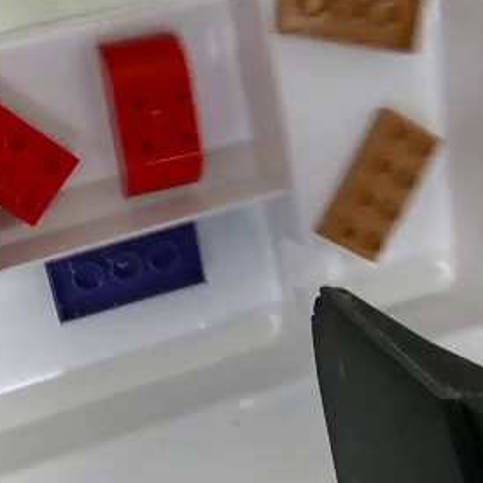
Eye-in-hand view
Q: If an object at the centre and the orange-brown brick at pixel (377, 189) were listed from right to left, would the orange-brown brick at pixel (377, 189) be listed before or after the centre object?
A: before
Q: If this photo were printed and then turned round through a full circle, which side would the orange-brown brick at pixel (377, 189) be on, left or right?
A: right
